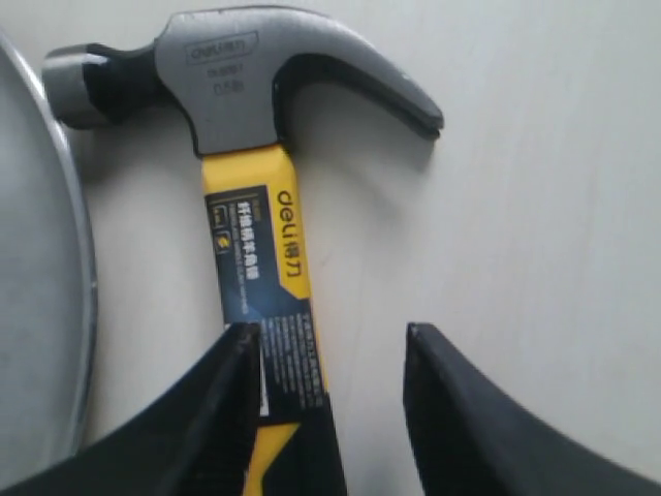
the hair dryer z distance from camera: No hair dryer visible.
